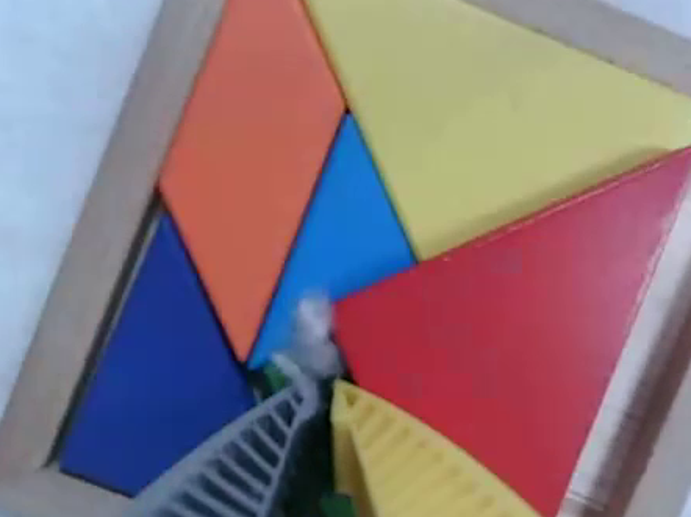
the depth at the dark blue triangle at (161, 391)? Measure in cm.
12.3 centimetres
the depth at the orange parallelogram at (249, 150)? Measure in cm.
12.2 centimetres
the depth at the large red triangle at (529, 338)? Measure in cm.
11.9 centimetres
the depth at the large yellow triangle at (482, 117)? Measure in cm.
12.3 centimetres
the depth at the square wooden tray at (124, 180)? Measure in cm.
12.3 centimetres
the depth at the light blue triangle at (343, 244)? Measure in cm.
12.3 centimetres
